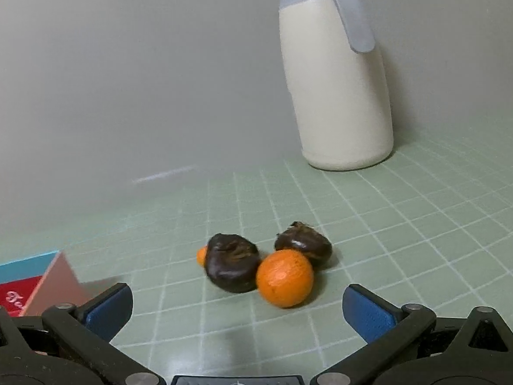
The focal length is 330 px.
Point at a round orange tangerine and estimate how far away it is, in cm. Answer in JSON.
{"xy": [284, 278], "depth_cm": 19.8}
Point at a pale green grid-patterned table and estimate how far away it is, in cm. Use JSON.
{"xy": [435, 238], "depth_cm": 22.8}
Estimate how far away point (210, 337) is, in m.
0.208
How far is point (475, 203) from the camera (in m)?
0.247
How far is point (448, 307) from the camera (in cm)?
16.7
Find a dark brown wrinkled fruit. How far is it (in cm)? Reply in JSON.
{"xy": [232, 262], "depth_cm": 24.1}
